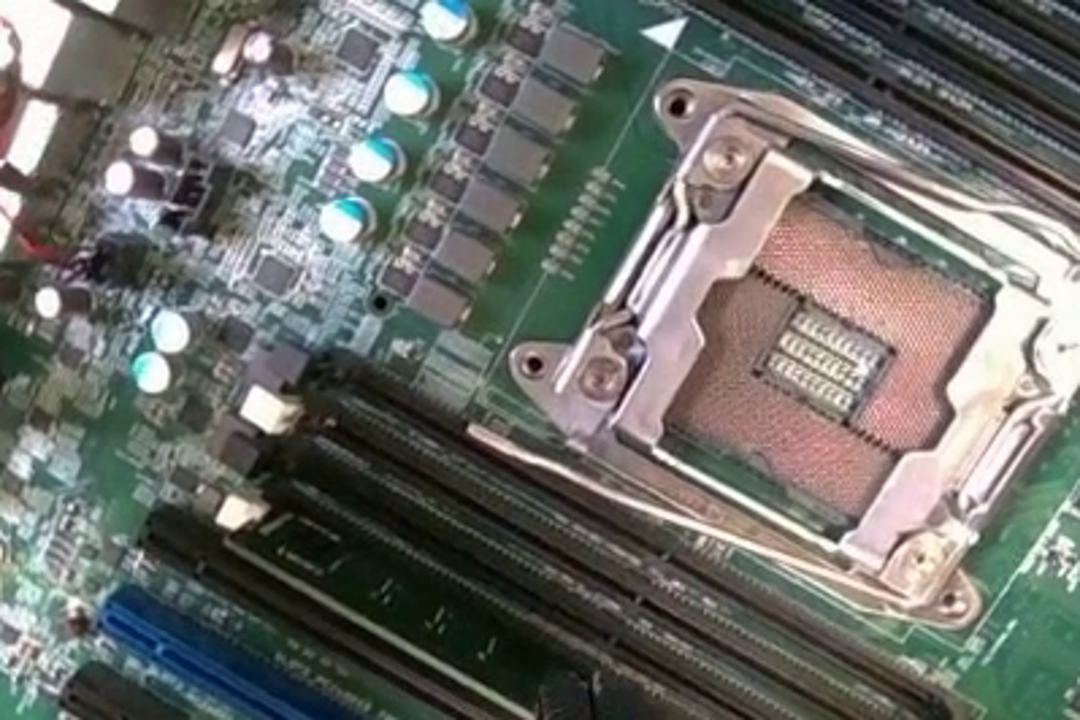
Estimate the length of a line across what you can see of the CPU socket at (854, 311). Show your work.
True size: about 7.4 cm
Opposite edges: (744, 538), (919, 178)
Size in the image = sqrt((919 - 744)^2 + (538 - 178)^2) = 400 px
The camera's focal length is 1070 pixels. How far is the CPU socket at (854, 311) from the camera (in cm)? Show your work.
Depth = focal length * true size / size in the image = 1070 * 7.4 / 400 = 19.8 cm
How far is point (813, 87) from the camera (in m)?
0.193
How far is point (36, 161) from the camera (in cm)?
19.8
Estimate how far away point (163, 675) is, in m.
0.230
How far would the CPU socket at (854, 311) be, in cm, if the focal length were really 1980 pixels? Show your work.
Depth = focal length * true size / size in the image = 1980 * 7.4 / 400 = 36.6 cm
